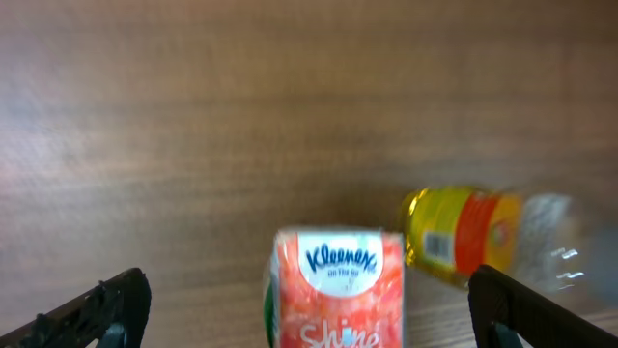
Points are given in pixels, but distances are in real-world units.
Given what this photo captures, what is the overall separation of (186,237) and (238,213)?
1.58 inches

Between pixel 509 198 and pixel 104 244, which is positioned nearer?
pixel 509 198

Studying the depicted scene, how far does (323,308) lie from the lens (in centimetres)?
12.4

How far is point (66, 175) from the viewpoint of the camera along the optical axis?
0.707 feet

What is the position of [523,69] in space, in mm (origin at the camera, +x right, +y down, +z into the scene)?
(193, -95, 280)

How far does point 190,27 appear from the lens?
238 millimetres

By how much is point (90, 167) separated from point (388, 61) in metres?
0.241

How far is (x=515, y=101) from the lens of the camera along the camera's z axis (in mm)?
275

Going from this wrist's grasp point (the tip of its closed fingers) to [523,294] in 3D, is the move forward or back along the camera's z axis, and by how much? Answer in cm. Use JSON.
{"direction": "back", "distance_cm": 2.0}

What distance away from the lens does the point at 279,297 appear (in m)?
0.126

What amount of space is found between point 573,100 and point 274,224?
0.293 metres

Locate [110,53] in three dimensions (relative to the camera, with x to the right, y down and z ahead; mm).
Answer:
(-145, -88, 227)

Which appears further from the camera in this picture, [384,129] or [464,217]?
[384,129]

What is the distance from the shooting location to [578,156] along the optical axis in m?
0.281

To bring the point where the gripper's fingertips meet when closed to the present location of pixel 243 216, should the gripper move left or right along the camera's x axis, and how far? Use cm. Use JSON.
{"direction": "left", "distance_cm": 4.7}

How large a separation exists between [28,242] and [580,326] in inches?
11.20

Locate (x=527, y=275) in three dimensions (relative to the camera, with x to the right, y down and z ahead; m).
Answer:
(0.091, 0.042, 0.129)

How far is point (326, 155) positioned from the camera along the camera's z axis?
245mm

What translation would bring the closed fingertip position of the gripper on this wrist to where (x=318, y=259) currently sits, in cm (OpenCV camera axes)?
(0.4, 0.0, 3.1)

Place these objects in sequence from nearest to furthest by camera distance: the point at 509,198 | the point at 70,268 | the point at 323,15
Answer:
the point at 509,198 → the point at 70,268 → the point at 323,15

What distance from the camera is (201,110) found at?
0.765 feet

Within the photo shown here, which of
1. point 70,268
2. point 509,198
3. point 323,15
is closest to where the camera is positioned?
point 509,198

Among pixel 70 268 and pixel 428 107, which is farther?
pixel 428 107

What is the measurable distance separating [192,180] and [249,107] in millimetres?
68

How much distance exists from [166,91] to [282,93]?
0.086 meters

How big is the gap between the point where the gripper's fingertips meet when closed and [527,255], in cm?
10.0

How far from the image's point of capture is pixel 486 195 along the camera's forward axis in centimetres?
17.1
